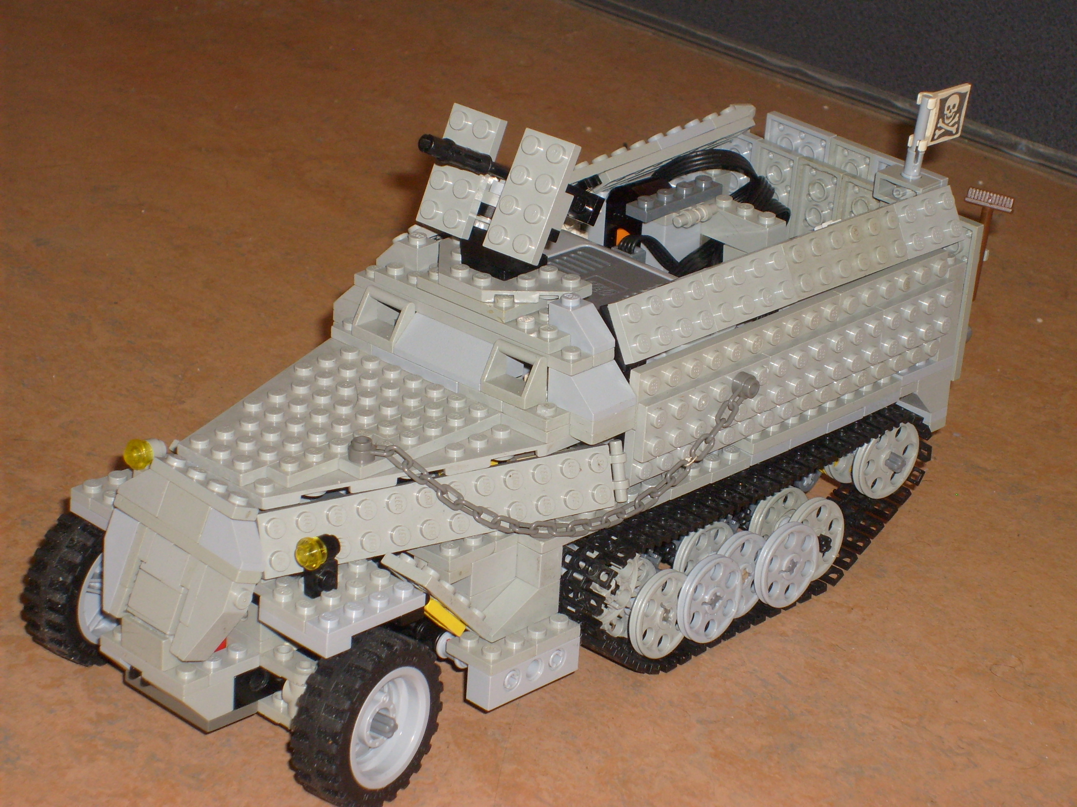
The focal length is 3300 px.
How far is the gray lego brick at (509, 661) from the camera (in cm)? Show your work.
Opposite edges: (466, 680), (580, 627)
Physical span ~ 3.2 cm
Span in the image = sqrt((580 - 466)**2 + (680 - 627)**2) = 126 px
Distance = focal length * physical span / span in the image = 3300 * 3.2 / 126 = 83.8 cm
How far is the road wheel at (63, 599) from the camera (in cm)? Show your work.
Opposite edges: (66, 513), (75, 663)
Physical span ~ 3.9 cm
Span in the image = sqrt((75 - 66)**2 + (663 - 513)**2) = 150 px
Distance = focal length * physical span / span in the image = 3300 * 3.9 / 150 = 85.8 cm
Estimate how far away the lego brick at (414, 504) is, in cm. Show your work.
Opposite edges: (262, 544), (609, 473)
Physical span ~ 8.7 cm
Span in the image = sqrt((609 - 262)**2 + (544 - 473)**2) = 354 px
Distance = focal length * physical span / span in the image = 3300 * 8.7 / 354 = 81.1 cm
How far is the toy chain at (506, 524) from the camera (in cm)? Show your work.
Opposite edges: (353, 458), (758, 389)
Physical span ~ 10.3 cm
Span in the image = sqrt((758 - 353)**2 + (458 - 389)**2) = 411 px
Distance = focal length * physical span / span in the image = 3300 * 10.3 / 411 = 82.7 cm
